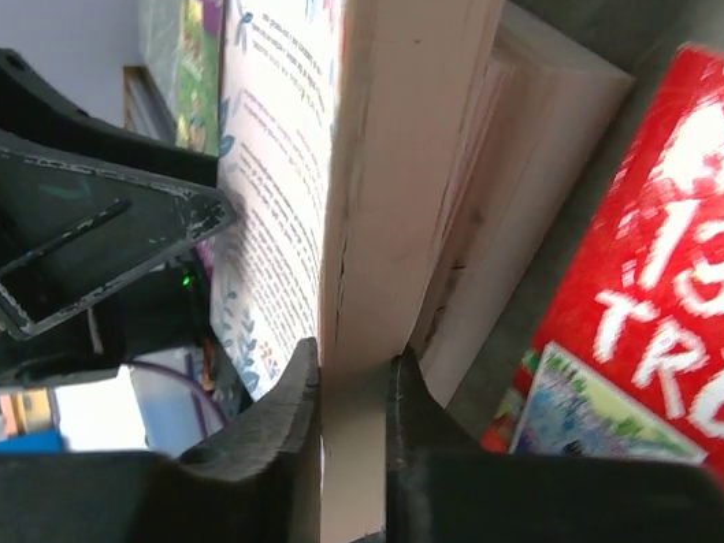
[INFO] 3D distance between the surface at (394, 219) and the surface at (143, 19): 19.4 in
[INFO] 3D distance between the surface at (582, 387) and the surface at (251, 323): 4.8 in
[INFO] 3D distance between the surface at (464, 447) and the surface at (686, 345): 1.9 in
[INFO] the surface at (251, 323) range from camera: 7.8 in
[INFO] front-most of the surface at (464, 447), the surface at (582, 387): The surface at (464, 447)
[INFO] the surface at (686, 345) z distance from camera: 3.7 in
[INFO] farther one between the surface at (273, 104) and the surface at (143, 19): The surface at (143, 19)
